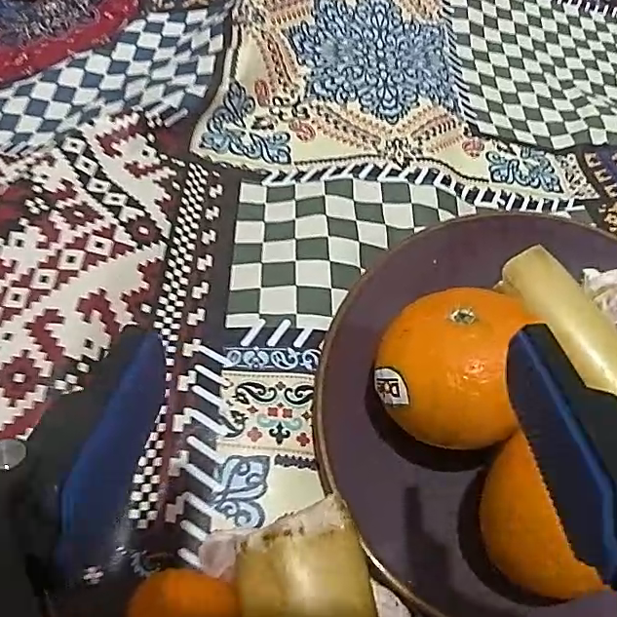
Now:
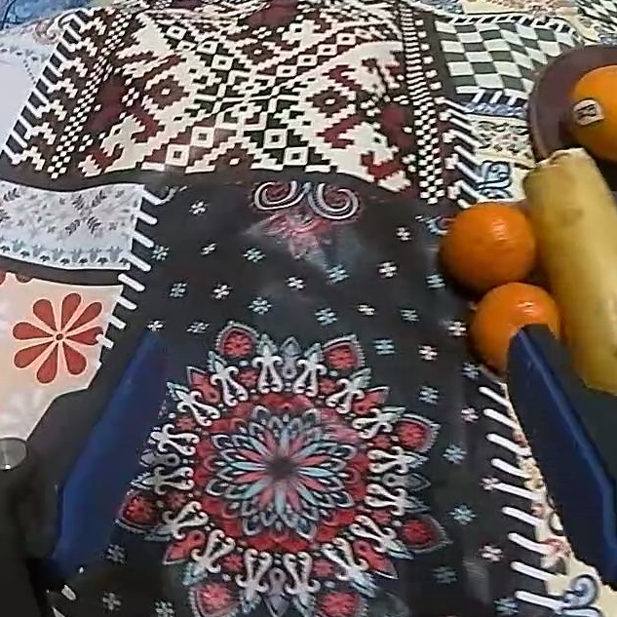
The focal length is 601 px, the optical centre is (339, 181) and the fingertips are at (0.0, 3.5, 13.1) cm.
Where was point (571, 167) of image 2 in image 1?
[289, 559]
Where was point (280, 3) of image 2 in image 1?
[10, 196]
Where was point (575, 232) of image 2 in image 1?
out of view
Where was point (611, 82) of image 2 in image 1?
[433, 338]
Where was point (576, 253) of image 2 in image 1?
out of view
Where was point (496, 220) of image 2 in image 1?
[188, 604]
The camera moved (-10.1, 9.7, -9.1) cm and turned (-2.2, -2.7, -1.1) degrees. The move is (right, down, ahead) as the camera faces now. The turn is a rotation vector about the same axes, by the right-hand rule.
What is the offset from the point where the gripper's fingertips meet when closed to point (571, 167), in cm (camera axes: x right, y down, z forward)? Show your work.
In image 1: (289, 559)
Lens distortion: too large to triangulate
Depth: about 22.6 cm
Right of the camera: about 9.2 cm
Down from the camera: about -0.6 cm
Offset = (right, down, depth) - fingertips = (9.2, -0.6, 22.6) - (0.0, 3.5, 13.1) = (9.2, -4.1, 9.5) cm
Between the fingers? no
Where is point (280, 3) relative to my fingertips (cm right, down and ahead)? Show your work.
In image 1: (10, 196)
Lens distortion: too large to triangulate
Depth: about 33.4 cm
Right of the camera: about -3.4 cm
Down from the camera: about -10.2 cm
Offset = (right, down, depth) - fingertips = (-3.4, -10.2, 33.4) - (0.0, 3.5, 13.1) = (-3.4, -13.7, 20.3) cm
Between the fingers? no
